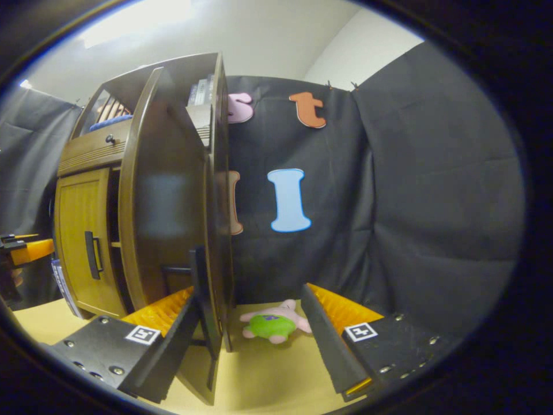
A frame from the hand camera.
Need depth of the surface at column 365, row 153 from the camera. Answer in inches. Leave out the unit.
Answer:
34.2
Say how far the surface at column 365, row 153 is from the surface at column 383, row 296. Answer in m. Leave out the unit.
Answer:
0.825
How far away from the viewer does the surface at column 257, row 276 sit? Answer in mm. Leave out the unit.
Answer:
715
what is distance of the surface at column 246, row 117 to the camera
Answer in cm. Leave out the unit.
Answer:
79.8
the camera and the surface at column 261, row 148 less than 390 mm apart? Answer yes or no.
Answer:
no
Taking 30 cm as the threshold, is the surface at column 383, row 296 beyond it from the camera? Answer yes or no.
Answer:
yes
